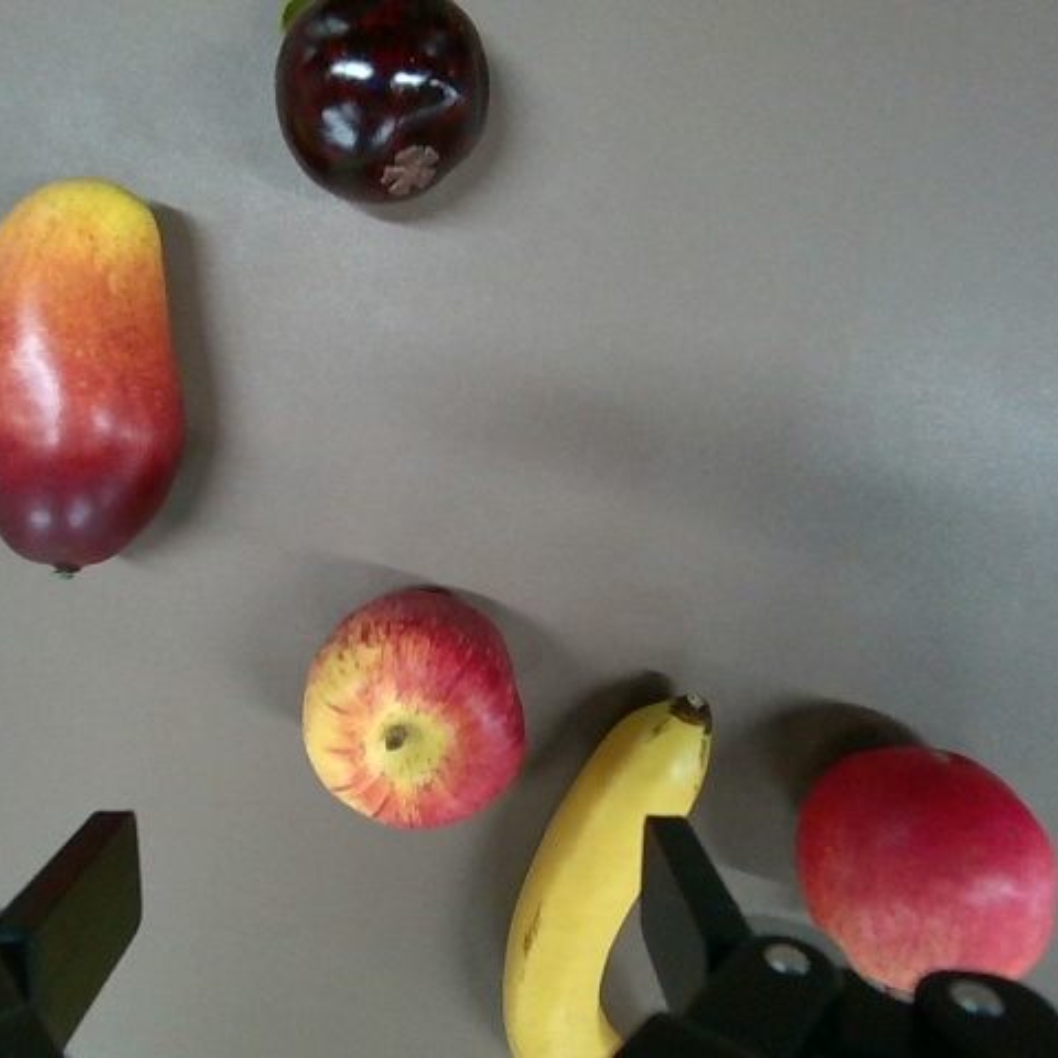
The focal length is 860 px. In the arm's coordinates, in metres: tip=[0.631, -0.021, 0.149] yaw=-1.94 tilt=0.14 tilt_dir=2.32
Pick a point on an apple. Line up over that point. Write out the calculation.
Apple: pixel (415, 715)
Going straight down, the gripper lands at: (428, 679)
Offset right in the image: about -0.005 m
Offset up in the image: about -0.013 m
Image right, in the arm's axes = (cos(yaw), sin(yaw)) = (cos(-1.94), sin(-1.94)) = (-0.361, -0.933)
Image up, in the arm's axes = (-sin(yaw), cos(yaw)) = (0.933, -0.361)
Move = offset right * image right + offset up * image up = -0.005 * (-0.361, -0.933) + (-0.013) * (0.933, -0.361) = (-0.010, 0.009) m
Target = tip + move = (0.631, -0.021) + (-0.010, 0.009) = (0.621, -0.012) m
Length of the move = sqrt((-0.010)^2 + 0.009^2) = 0.013 m
Lined up before the move (within 0.02 m)? 0.013 < 0.02, so yes
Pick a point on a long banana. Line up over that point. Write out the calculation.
Long banana: pixel (644, 770)
Going straight down, the gripper lands at: (428, 679)
Offset right in the image: about 0.070 m
Offset up in the image: about -0.045 m
Image right, in the arm's axes = (cos(yaw), sin(yaw)) = (cos(-1.94), sin(-1.94)) = (-0.361, -0.933)
Image up, in the arm's axes = (-sin(yaw), cos(yaw)) = (0.933, -0.361)
Move = offset right * image right + offset up * image up = 0.070 * (-0.361, -0.933) + (-0.045) * (0.933, -0.361) = (-0.067, -0.049) m
Target = tip + move = (0.631, -0.021) + (-0.067, -0.049) = (0.564, -0.070) m
Length of the move = sqrt((-0.067)^2 + (-0.049)^2) = 0.083 m
Lined up before the move (within 0.02 m)? 0.083 >= 0.02, so no
